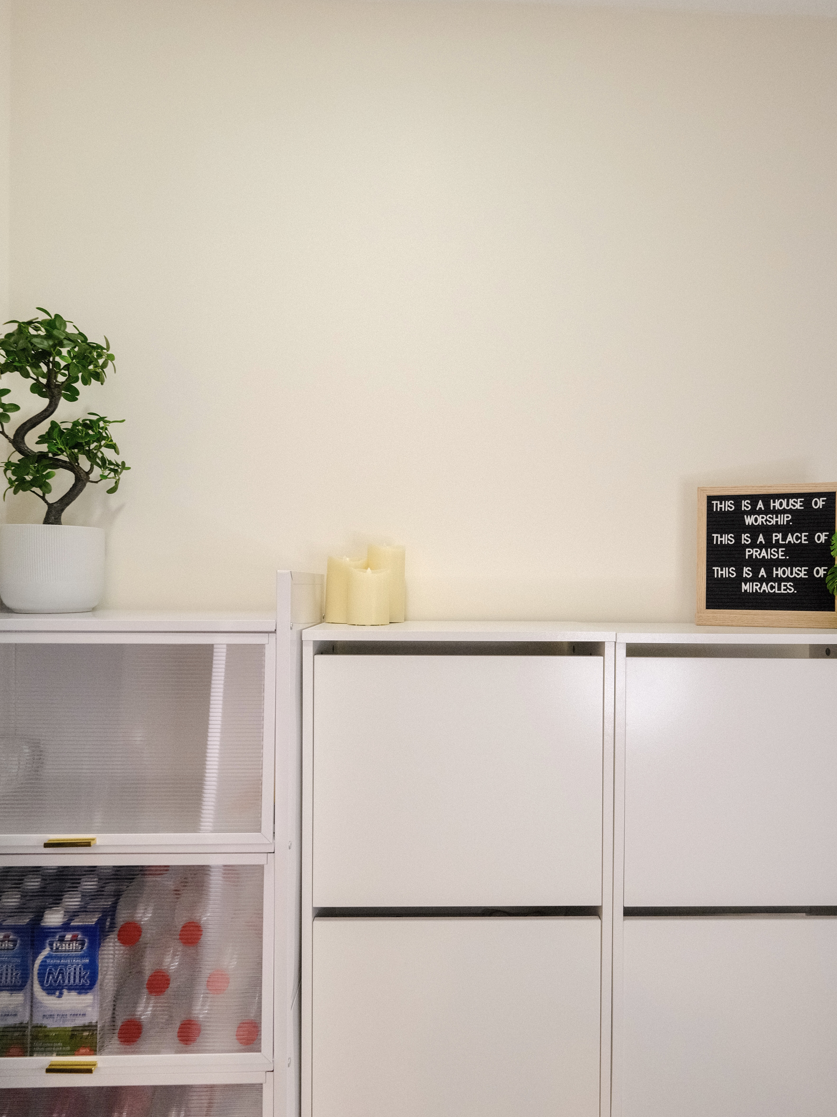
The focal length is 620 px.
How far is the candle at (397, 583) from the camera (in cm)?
120.0
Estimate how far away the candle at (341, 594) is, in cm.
116.5
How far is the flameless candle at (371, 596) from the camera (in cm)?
109.5
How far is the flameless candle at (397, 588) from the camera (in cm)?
120.0
